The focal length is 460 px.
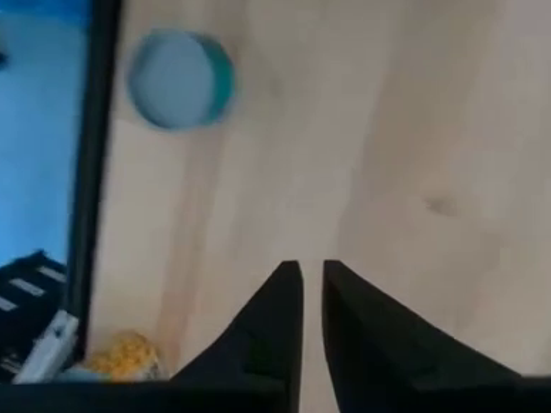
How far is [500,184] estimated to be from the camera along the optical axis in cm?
26.7

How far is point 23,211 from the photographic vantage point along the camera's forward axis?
139.8cm

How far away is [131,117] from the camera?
350mm

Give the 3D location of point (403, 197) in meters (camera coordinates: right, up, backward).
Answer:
(0.080, 0.006, -0.289)

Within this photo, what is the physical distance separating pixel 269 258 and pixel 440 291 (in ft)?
0.388

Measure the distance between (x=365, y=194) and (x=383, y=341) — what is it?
0.763ft

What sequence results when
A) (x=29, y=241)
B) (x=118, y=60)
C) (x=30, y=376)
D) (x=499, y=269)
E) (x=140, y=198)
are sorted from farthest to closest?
(x=29, y=241)
(x=30, y=376)
(x=140, y=198)
(x=118, y=60)
(x=499, y=269)

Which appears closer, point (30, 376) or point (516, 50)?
point (516, 50)

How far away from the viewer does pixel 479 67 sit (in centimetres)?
25.5

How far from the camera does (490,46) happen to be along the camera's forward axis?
0.822 ft

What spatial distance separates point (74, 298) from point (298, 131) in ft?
0.870

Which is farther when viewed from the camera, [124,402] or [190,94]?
[190,94]

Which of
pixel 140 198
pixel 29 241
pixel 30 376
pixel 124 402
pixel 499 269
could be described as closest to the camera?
pixel 124 402

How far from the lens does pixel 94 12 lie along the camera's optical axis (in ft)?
1.087

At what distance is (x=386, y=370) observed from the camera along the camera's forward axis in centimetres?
6.9

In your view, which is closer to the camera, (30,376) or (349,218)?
(349,218)

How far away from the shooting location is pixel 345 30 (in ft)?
0.906

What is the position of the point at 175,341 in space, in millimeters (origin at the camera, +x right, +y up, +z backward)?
(-85, -114, -390)

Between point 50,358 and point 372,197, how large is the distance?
32.1 centimetres

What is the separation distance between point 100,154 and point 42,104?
1062mm

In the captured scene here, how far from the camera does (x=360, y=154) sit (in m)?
0.292

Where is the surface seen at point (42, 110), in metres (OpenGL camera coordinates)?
(-0.653, 0.269, -1.272)

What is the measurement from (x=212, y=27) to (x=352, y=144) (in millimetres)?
122
